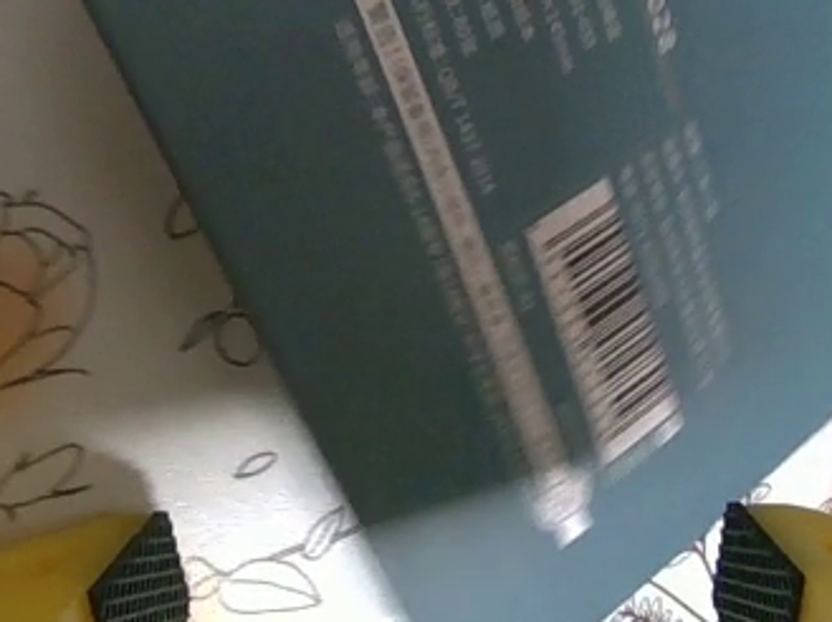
**Tell me how far into the scene the blue book at (699,89) sits, measured from the camera.**
10.2 centimeters

**What translation, sideways and vertical only, points the jaws at the blue book at (699,89)?**
Right by 2.6 centimeters, up by 3.7 centimeters

